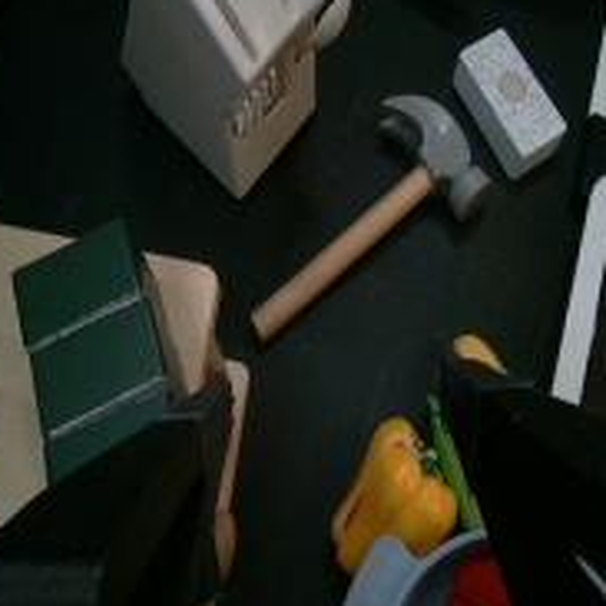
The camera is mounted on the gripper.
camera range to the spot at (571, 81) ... 323 mm
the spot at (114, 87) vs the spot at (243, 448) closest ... The spot at (243, 448)
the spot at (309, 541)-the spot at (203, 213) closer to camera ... The spot at (309, 541)
